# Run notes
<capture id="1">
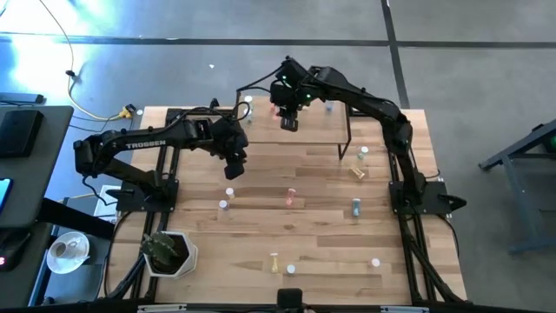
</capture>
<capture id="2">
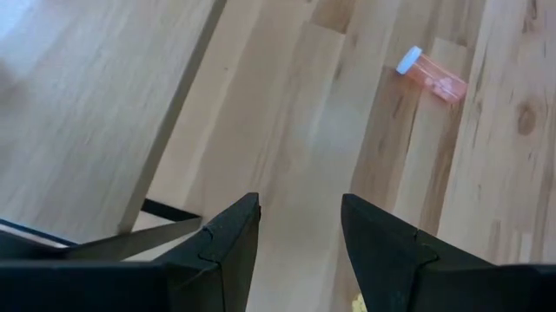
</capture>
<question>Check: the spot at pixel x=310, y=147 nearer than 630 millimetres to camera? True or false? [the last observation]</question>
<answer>true</answer>
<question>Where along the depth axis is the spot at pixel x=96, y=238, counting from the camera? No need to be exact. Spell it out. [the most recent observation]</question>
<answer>ninety-eight millimetres</answer>
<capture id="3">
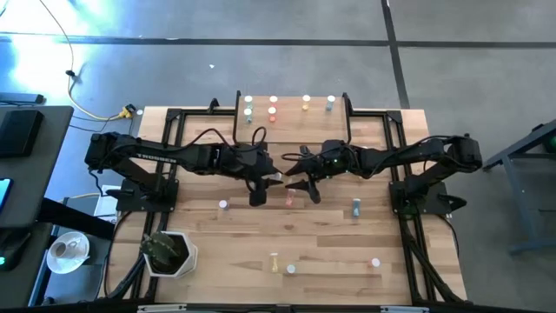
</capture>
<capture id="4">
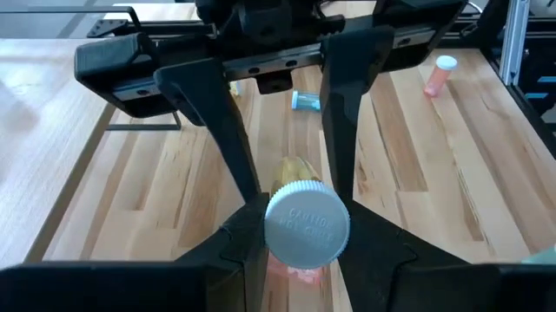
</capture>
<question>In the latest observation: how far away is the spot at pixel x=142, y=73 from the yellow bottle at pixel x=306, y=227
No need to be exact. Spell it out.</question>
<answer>one hundred twenty-one millimetres</answer>
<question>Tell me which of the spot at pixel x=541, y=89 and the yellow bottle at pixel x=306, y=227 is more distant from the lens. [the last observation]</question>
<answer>the spot at pixel x=541, y=89</answer>
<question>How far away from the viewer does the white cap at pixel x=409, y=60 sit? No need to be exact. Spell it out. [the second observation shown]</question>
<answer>two hundred fifty-five millimetres</answer>
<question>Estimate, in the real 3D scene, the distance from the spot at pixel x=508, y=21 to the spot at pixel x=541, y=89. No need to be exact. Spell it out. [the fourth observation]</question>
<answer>two hundred twenty-four millimetres</answer>
